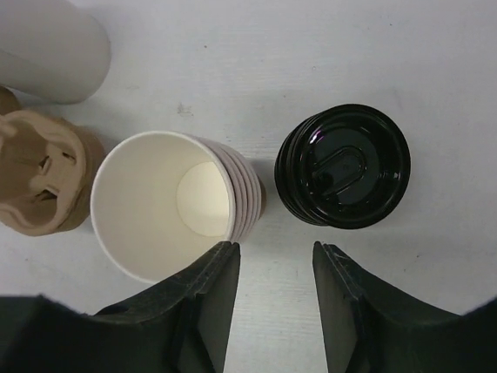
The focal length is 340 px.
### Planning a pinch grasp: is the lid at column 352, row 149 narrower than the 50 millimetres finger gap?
No

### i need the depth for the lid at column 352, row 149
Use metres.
0.265 metres

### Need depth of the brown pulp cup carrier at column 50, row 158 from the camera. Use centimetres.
35.0 centimetres

